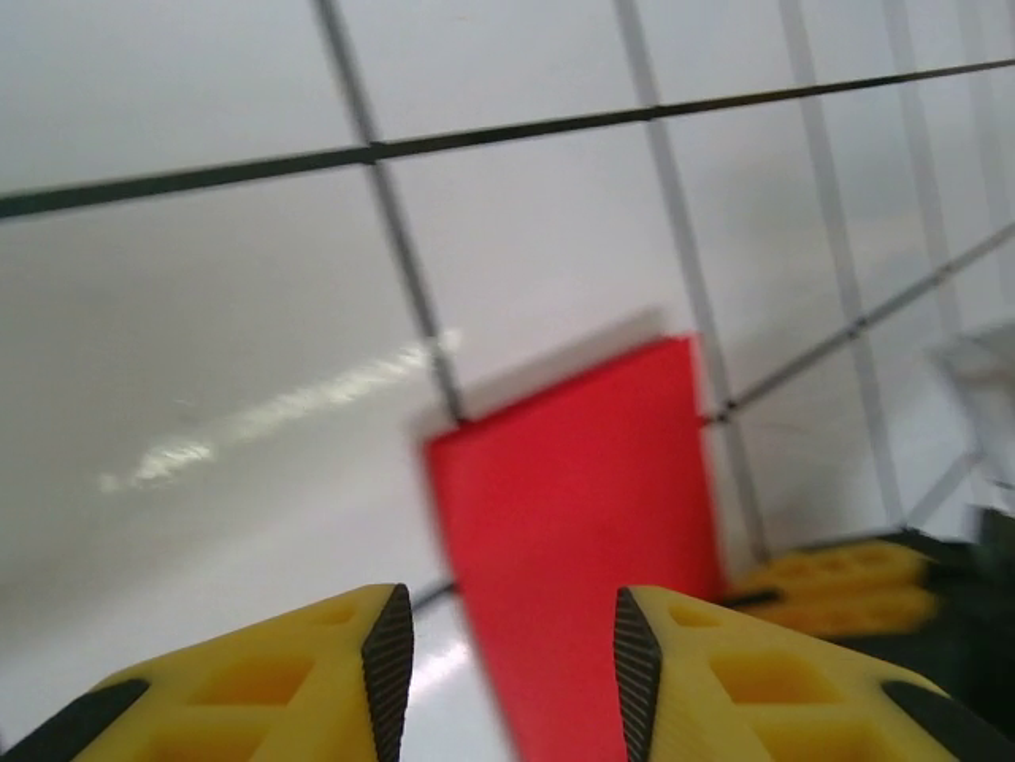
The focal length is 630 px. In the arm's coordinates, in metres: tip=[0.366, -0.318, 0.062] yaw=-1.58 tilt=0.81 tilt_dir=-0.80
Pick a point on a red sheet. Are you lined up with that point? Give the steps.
Red sheet: at (573, 499)
Spot straight below the gripper: (366, 557)
Error right in the picture ~ 0.060 m
Error up in the picture ~ 0.010 m
Picture right, in the arm's axes = (cos(yaw), sin(yaw)) = (cos(-1.58), sin(-1.58)) = (-0.009, -1.000)
Picture up, in the arm's axes = (-sin(yaw), cos(yaw)) = (1.000, -0.009)
Move = error right * picture right + error up * picture up = 0.060 * (-0.009, -1.000) + 0.010 * (1.000, -0.009) = (0.009, -0.060) m
Target = tip + move = (0.366, -0.318) + (0.009, -0.060) = (0.375, -0.378) m
Length of the move = sqrt(0.009**2 + (-0.060)**2) = 0.061 m
Lined up (within 0.02 m)? 0.061 >= 0.02, so no
